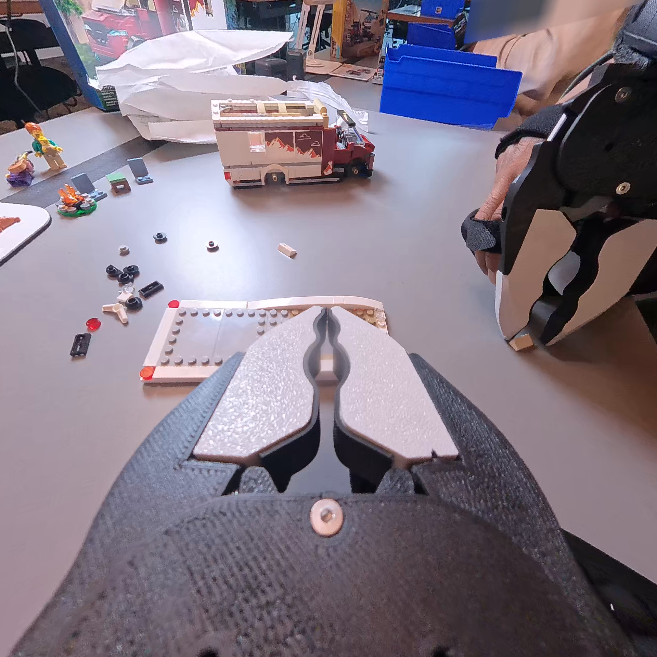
how far away is point (583, 48) from the camera in this shot
In millimeters, please. Answer: 583 millimeters.
Tell me whether point (395, 256) is closer to the camera than point (90, 385). Answer: Nope.
What's the camera depth reading for point (261, 253), in millimeters? Answer: 255 millimeters.
